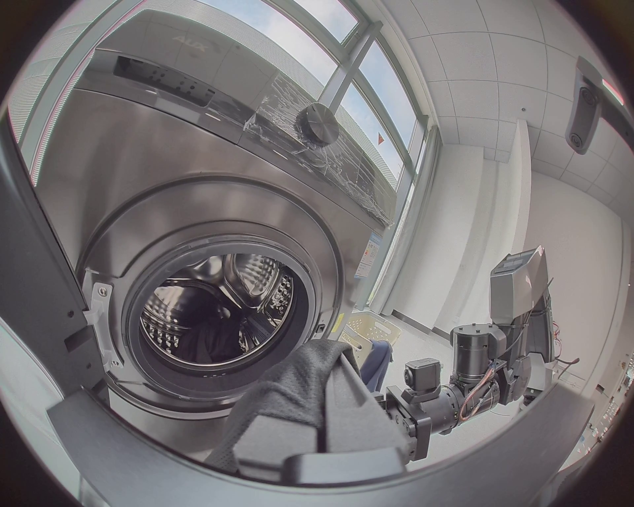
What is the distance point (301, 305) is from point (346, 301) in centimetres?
11.6

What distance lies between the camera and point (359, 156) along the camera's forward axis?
0.892 ft

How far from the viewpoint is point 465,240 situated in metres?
1.71

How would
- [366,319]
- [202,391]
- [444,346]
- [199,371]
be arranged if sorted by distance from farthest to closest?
[444,346] → [366,319] → [199,371] → [202,391]

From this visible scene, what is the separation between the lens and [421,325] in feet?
6.37

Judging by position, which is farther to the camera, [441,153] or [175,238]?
[441,153]

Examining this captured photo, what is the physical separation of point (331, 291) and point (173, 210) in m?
0.30

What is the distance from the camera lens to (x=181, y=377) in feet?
0.70

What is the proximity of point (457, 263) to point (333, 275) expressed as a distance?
2.22 m

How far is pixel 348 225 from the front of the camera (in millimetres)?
308

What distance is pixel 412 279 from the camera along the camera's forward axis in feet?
6.75

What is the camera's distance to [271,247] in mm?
226

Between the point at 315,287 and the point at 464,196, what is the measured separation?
251.1cm

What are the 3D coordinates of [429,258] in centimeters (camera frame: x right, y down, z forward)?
(144.2, 7.9, 195.2)

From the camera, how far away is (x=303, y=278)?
0.28 m

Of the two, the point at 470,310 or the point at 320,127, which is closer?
the point at 320,127

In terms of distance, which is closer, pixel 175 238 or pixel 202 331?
pixel 175 238

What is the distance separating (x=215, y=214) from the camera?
0.562ft

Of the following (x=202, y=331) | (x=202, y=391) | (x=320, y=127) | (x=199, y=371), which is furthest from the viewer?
(x=202, y=331)

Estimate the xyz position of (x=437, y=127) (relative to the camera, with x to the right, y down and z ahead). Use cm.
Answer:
(165.3, -170.8, 170.7)

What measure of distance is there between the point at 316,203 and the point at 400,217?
204.1 cm

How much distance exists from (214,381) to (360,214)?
0.44 m

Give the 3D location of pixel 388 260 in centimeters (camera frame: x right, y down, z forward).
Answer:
(89.3, 9.4, 205.3)
